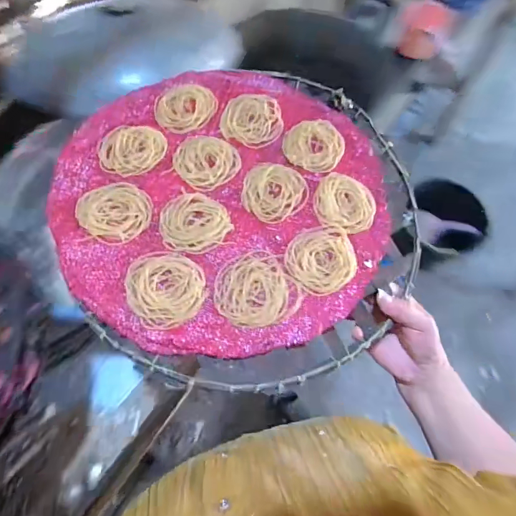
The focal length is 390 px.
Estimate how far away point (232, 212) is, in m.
0.404
